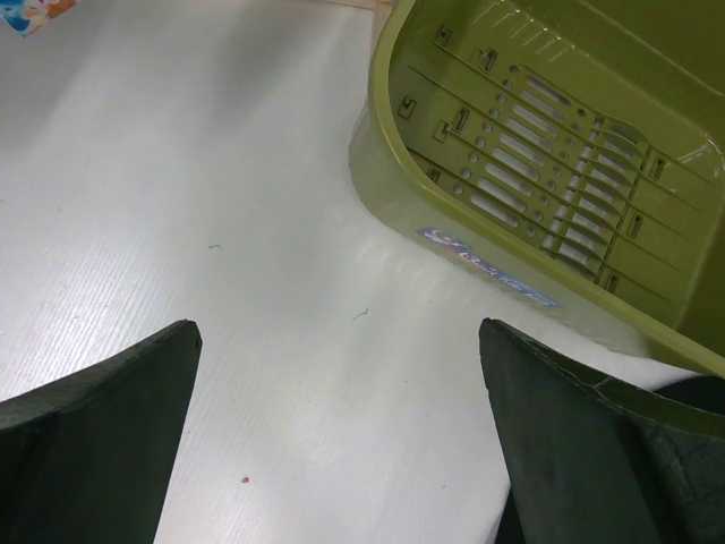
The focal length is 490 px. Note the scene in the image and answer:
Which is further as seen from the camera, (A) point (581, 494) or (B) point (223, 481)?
(B) point (223, 481)

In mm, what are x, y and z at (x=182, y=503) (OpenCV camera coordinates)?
(-144, 185, 383)

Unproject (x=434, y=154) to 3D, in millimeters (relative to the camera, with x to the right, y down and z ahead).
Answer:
(62, -102, 430)

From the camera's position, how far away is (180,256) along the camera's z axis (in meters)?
0.398

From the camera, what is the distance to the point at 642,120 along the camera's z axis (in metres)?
0.479

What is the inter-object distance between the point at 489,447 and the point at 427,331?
0.389 feet

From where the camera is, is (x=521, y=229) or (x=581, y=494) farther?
(x=521, y=229)

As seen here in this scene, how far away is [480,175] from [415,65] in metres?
0.112

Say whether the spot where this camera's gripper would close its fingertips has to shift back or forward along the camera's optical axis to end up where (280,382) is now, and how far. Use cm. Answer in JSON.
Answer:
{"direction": "forward", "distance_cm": 25.9}

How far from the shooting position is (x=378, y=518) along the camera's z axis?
1.368 ft

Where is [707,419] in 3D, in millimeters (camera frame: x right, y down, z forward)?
(55, 24, 79)

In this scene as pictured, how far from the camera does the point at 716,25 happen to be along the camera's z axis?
0.402 metres

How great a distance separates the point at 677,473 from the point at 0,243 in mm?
448

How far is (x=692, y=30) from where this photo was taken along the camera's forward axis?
1.358 feet

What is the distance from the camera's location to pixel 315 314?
0.419 m

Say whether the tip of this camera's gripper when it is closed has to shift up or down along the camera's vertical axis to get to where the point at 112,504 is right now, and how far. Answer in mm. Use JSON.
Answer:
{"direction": "down", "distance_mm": 28}

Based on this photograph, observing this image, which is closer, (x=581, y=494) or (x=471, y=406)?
(x=581, y=494)

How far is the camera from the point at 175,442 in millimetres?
126

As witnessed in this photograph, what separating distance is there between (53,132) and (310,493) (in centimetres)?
36.4

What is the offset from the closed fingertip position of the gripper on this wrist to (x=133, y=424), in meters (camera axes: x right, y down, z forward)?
(-0.040, 0.015, -0.049)

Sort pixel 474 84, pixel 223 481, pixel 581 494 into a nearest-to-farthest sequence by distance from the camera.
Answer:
pixel 581 494, pixel 223 481, pixel 474 84

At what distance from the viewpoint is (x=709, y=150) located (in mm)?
488

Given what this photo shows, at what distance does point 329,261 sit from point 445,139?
14.7 cm

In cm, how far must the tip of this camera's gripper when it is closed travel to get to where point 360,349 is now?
28.0

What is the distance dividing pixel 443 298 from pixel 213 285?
201 millimetres

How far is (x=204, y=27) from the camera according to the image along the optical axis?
0.418m

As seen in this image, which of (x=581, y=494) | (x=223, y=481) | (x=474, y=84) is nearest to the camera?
(x=581, y=494)
